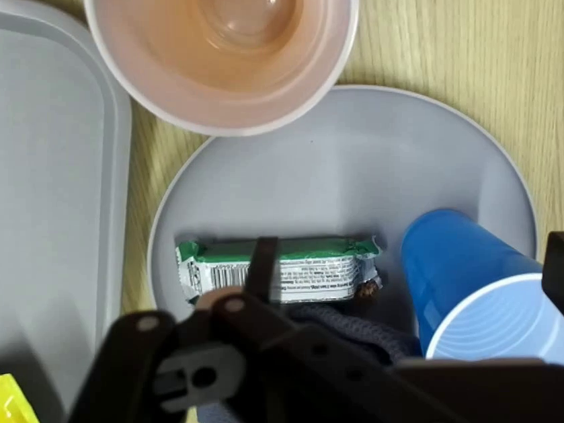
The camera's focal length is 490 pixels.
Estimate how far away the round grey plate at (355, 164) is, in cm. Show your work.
True size ≈ 24.1 cm
Opposite edges: (163, 196), (533, 214)
Apparent size = √((533 - 163)² + (214 - 196)²) = 370 px
Distance = focal length × true size / apparent size = 490 × 24.1 / 370 = 31.9 cm
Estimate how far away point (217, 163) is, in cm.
30.5
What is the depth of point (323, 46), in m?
0.199
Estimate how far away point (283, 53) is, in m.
0.270
